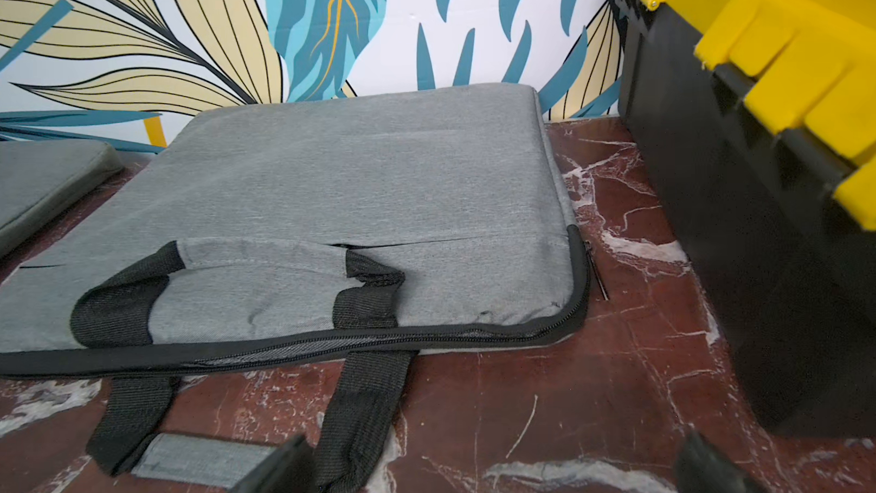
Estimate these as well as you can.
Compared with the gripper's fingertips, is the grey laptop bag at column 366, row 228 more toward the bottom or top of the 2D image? top
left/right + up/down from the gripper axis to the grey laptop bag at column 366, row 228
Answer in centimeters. left 9.5 cm; down 2.4 cm
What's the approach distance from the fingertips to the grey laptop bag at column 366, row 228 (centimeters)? 18.2 cm
